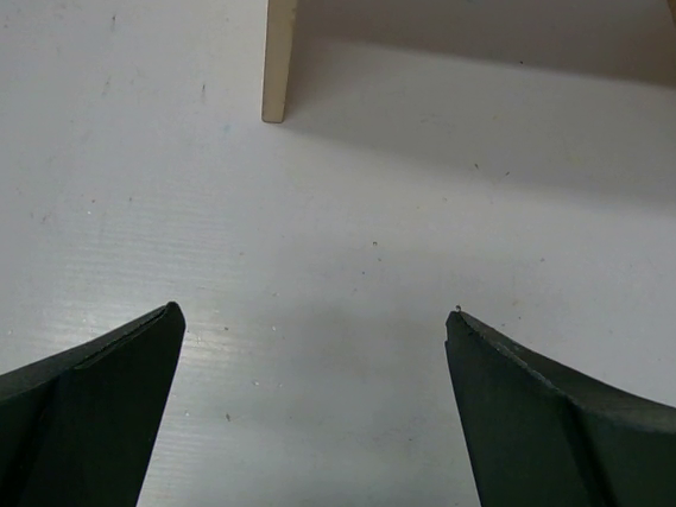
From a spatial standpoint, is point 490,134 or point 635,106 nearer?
point 490,134

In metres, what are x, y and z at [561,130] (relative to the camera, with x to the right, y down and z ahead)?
(0.180, -0.099, 0.377)

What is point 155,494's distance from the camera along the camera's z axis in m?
0.241

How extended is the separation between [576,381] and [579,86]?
0.384 meters

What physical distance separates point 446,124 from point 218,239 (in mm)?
193

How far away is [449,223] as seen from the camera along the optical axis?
32.9cm

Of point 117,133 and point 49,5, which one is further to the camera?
point 49,5

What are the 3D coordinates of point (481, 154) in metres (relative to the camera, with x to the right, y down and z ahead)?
(0.108, -0.074, 0.354)

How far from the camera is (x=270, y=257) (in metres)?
0.297

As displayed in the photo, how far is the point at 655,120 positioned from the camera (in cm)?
40.0

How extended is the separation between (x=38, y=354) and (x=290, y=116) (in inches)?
8.62

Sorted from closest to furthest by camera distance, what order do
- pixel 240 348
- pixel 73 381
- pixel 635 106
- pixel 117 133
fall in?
pixel 73 381
pixel 240 348
pixel 117 133
pixel 635 106

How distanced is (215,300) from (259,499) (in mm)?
115

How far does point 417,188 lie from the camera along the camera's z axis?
1.095 ft

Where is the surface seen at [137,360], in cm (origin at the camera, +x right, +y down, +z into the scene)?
(-5.0, 2.7, 11.5)

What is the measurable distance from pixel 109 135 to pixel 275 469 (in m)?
0.235

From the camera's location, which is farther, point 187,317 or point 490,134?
point 490,134

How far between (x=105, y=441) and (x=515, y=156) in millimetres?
341

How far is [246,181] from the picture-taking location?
31.1 cm

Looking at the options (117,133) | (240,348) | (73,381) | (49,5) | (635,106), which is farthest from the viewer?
(635,106)

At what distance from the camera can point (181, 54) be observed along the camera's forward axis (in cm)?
33.5

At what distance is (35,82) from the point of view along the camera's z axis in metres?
0.307

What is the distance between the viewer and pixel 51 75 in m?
0.311
